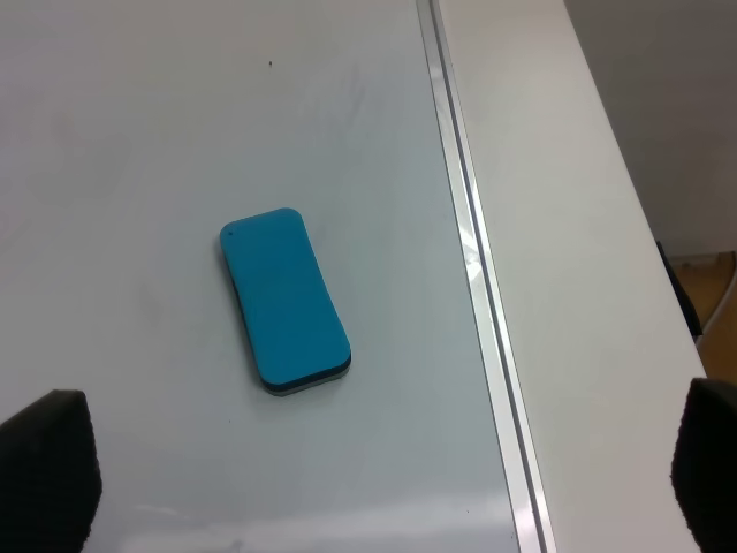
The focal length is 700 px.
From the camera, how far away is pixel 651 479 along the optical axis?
0.39 metres

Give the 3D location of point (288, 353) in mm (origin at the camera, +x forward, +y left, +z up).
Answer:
(409, 48, -44)

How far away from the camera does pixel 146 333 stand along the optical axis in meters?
0.43

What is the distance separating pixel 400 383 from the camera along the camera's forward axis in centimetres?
42.1

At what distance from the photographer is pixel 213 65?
1.907ft

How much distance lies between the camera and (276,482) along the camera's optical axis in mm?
384

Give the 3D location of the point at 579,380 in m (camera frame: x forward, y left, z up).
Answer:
(0.426, -0.126, -0.062)

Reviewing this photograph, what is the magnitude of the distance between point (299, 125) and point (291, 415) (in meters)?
0.24

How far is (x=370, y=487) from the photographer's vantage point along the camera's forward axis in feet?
1.26

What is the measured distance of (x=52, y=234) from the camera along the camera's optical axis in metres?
0.47

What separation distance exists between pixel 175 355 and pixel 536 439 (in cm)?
21.9

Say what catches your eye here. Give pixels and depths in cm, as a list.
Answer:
- eraser (285, 300): 42.9 cm

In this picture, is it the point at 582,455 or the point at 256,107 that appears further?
the point at 256,107

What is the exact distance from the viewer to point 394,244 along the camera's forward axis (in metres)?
0.48

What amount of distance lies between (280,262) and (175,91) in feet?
0.67

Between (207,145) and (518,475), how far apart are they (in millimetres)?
323

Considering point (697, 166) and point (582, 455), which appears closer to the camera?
point (582, 455)
